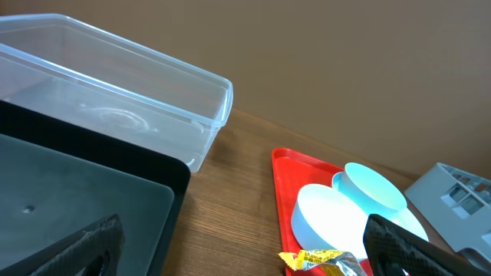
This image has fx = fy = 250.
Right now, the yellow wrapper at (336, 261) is 201 mm from the gripper tips.
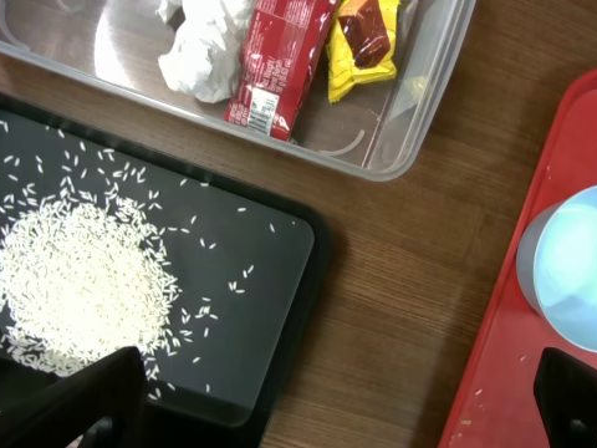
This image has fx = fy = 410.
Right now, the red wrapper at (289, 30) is 222 mm from the gripper tips.
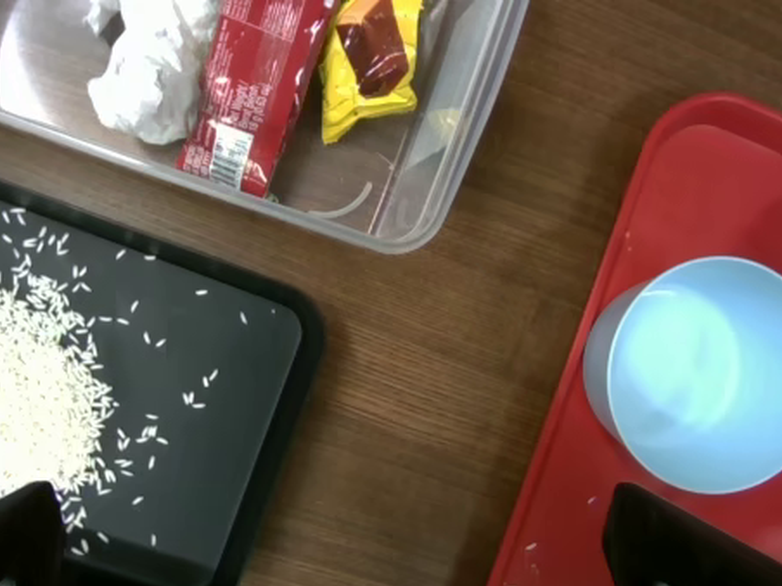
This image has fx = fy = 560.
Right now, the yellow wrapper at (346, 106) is 229 mm from the gripper tips.
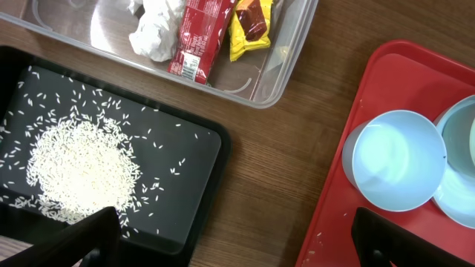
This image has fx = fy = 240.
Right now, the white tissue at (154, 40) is 204 mm from the gripper tips.
